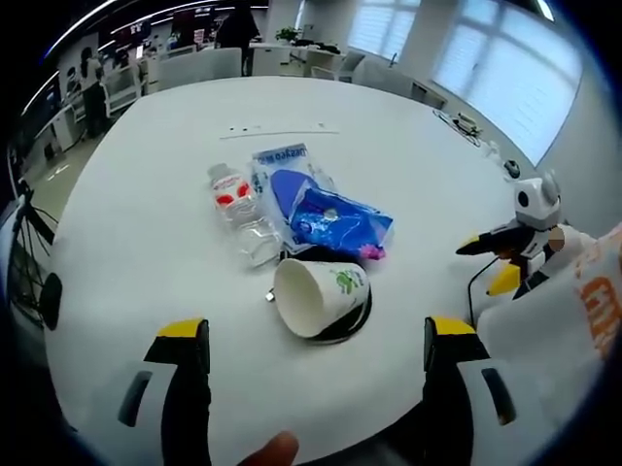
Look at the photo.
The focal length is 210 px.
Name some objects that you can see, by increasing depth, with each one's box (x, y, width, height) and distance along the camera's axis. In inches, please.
white paper cup: [274, 259, 95, 79]; 6.5 in
black round object: [280, 247, 92, 98]; 8.3 in
clear plastic bottle: [208, 163, 73, 104]; 9.1 in
blue plastic package: [290, 184, 104, 76]; 10.6 in
grey chair: [353, 59, 61, 39]; 44.2 in
grey chair: [312, 51, 53, 31]; 79.1 in

